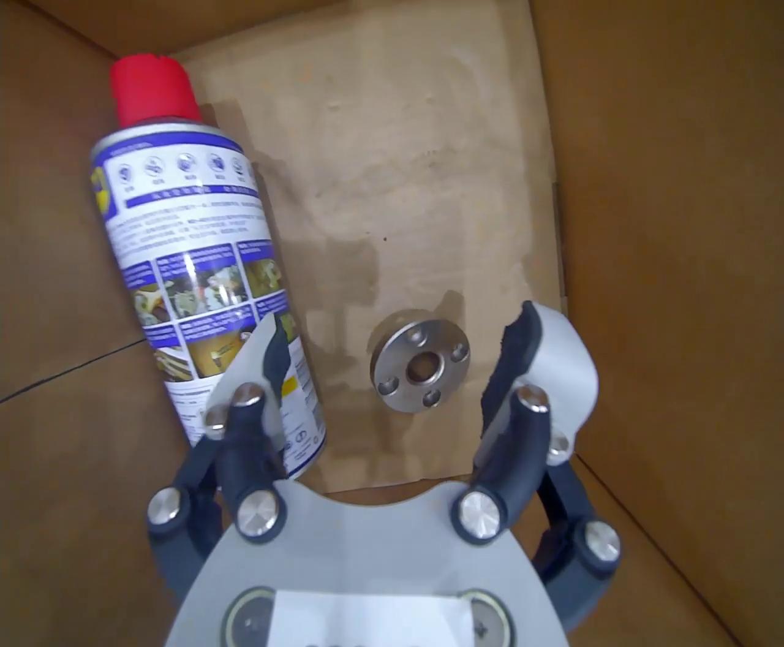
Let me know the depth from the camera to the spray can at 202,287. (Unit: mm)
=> 112 mm
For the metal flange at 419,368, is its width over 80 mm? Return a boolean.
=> false
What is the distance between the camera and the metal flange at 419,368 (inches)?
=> 6.3 in
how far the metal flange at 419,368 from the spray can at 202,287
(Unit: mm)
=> 110 mm
